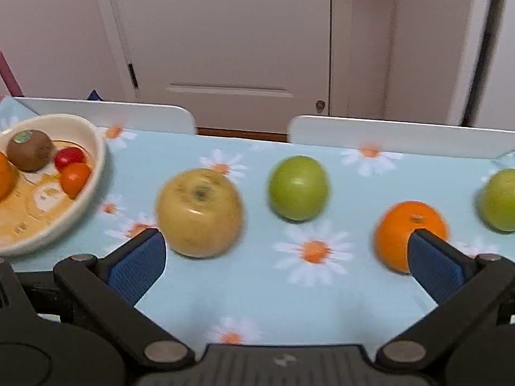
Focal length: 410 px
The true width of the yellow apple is 7 cm.
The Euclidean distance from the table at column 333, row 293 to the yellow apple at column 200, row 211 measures 12 cm.
